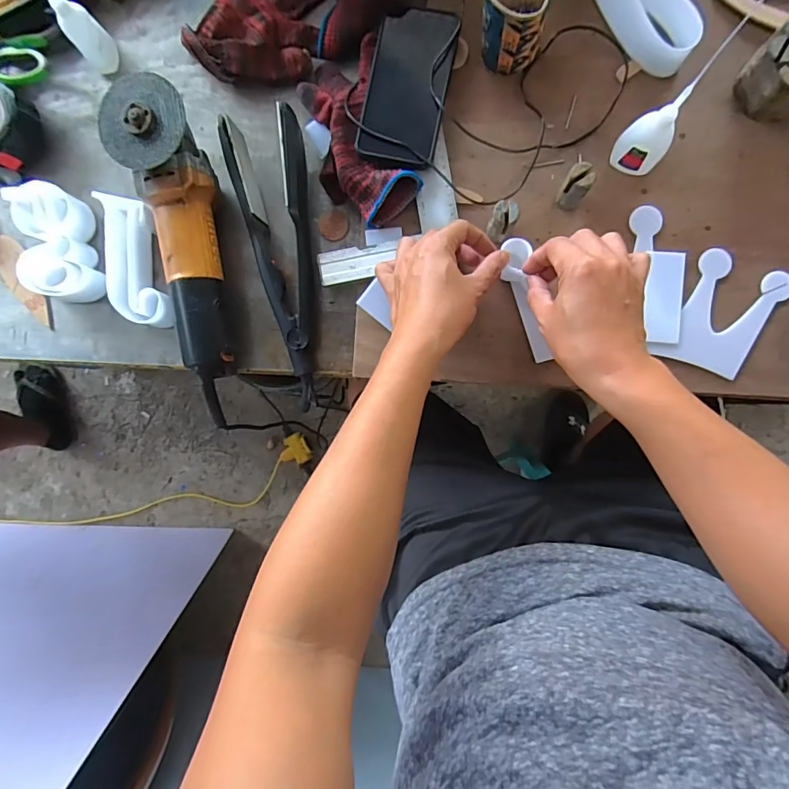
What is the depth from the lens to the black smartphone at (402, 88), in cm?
47.2
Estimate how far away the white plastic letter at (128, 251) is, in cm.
51.1
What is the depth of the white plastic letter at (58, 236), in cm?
51.4
